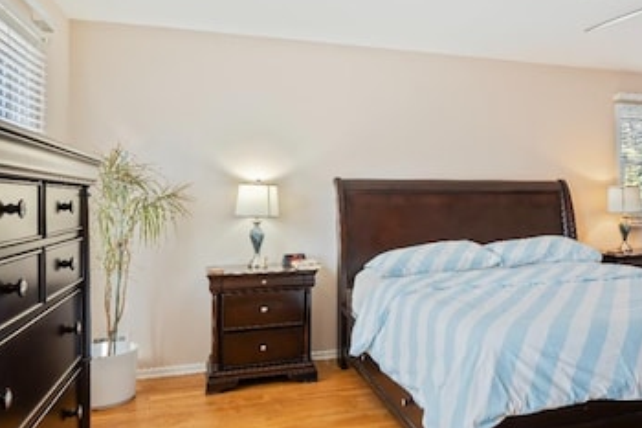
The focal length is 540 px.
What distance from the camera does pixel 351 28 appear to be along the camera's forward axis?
12.6 ft

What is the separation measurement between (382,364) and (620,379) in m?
1.22

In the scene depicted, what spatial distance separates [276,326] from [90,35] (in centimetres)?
233

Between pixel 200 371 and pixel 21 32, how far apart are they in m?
2.39

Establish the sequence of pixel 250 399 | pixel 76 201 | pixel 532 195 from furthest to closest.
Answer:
1. pixel 532 195
2. pixel 250 399
3. pixel 76 201

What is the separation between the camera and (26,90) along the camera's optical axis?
322 centimetres

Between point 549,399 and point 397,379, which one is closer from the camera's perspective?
point 549,399

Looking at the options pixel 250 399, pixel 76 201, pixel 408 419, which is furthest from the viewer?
pixel 250 399

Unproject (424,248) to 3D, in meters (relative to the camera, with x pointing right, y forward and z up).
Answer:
(0.73, 3.67, -0.24)

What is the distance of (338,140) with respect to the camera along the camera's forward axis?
13.9 feet

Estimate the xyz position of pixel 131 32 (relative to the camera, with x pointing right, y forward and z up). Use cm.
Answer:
(-127, 400, 125)

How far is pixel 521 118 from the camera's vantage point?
14.9 ft

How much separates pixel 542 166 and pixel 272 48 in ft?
8.13

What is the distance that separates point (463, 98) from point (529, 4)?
1.25 m

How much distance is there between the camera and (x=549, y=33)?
3778mm

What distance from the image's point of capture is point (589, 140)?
4684 mm

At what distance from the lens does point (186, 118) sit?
4.06 meters

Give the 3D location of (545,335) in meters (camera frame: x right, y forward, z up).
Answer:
(0.87, 1.98, -0.47)

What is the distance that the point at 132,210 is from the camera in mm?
3709

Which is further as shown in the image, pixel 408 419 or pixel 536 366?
pixel 408 419

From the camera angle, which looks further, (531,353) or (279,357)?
(279,357)

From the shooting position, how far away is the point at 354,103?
4276mm

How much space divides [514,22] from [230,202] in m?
2.38
